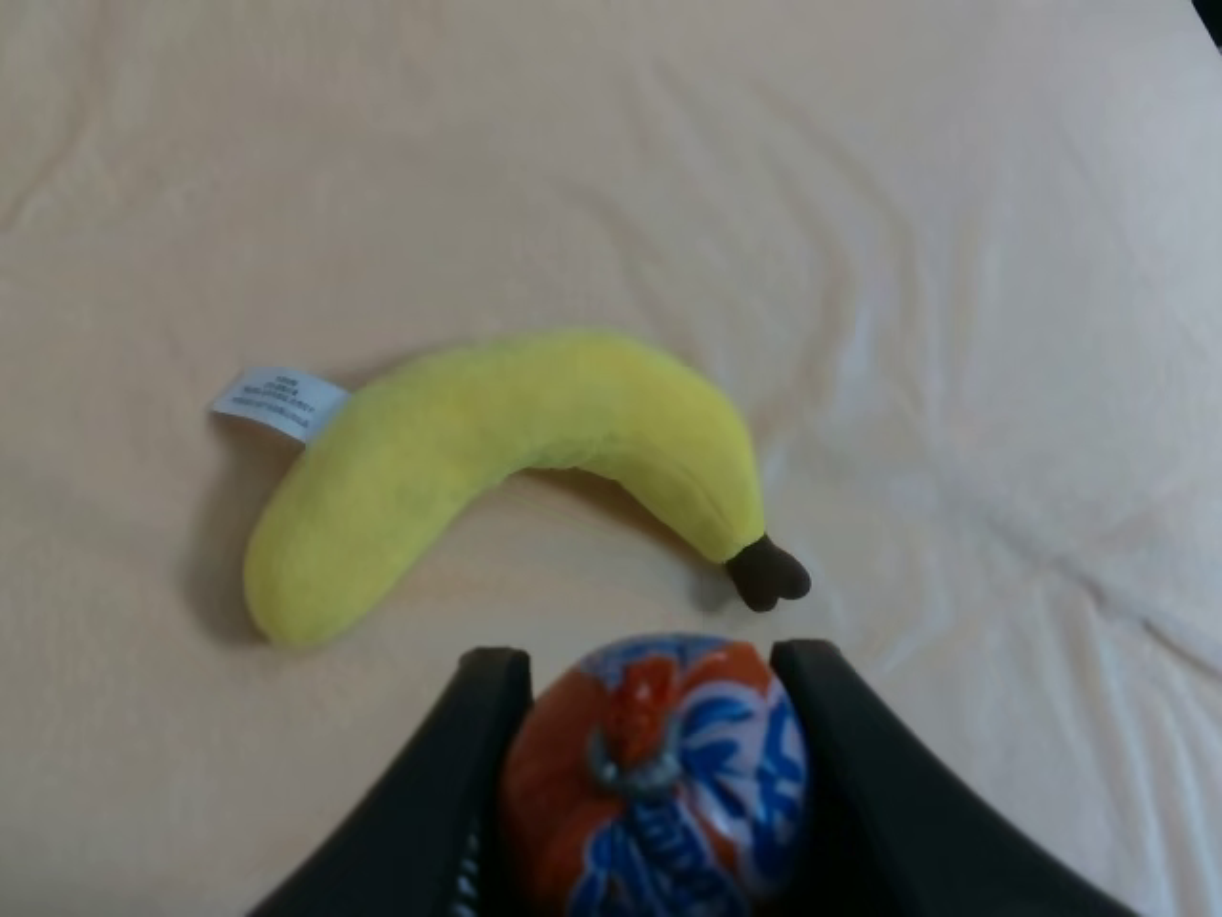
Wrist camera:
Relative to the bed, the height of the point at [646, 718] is 25.4 centimetres.
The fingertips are 22.9 centimetres off the bed.
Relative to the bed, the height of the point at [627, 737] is 25.5 centimetres.
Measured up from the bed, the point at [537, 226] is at 0.0 centimetres.
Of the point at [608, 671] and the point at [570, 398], the point at [570, 398] is lower.
